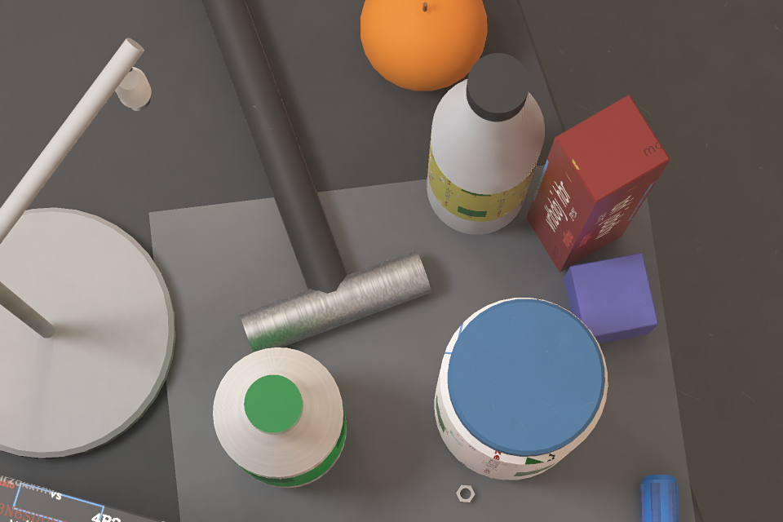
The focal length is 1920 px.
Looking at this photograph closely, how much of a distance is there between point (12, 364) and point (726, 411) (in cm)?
105.9

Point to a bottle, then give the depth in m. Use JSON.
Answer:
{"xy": [280, 417], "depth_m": 0.985}

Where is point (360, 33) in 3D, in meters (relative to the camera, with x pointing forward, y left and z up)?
(1.127, 0.018, 0.134)

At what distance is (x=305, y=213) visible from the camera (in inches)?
44.20

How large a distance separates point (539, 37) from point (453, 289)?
97.8 cm

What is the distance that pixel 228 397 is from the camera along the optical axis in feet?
3.343

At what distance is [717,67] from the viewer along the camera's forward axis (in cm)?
207.0

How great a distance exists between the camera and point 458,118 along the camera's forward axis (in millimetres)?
981

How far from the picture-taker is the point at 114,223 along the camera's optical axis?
3.767 ft

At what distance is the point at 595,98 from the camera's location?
2.064m

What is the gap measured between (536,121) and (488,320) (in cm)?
10.8

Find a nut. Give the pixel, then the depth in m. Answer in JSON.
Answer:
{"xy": [467, 488], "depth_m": 1.115}

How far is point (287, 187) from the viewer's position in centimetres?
112.5

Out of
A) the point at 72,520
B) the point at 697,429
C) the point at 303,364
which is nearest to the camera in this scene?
the point at 72,520

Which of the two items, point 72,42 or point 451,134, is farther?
point 72,42

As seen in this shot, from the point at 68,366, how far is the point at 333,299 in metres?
0.159

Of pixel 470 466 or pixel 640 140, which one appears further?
pixel 470 466

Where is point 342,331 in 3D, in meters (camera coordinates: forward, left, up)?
(1.136, 0.029, -0.042)

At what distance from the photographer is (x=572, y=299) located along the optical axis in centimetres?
112.1
